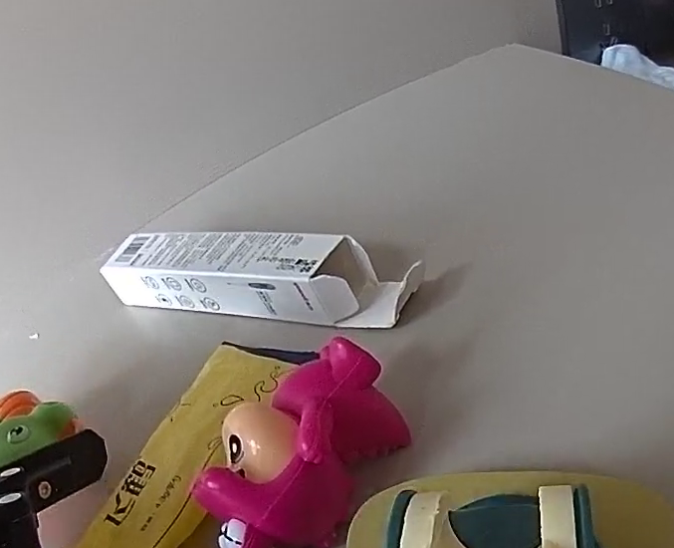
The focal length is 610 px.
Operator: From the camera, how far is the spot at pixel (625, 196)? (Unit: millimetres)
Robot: Depth: 236 millimetres.
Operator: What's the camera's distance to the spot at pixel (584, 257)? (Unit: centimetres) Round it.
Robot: Roughly 21 centimetres from the viewpoint.
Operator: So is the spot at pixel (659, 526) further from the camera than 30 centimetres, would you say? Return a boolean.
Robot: False
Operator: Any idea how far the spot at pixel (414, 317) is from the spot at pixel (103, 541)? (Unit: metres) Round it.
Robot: Best guess: 0.13 metres.
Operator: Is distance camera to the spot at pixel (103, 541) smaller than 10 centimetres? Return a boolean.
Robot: False
